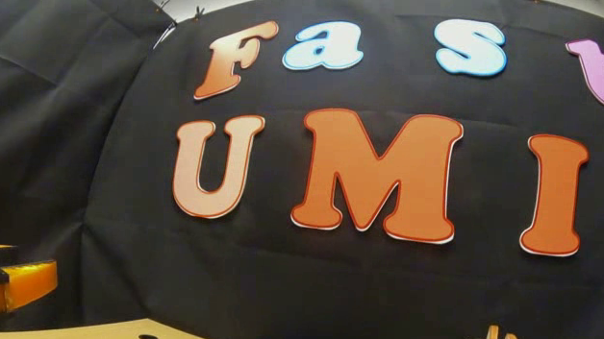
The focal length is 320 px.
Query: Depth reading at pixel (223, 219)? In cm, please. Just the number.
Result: 71.2
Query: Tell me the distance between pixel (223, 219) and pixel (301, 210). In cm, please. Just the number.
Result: 20.2
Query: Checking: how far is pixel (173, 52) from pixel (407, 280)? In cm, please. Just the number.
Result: 114.1
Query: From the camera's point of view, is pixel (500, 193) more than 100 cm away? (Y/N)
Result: N
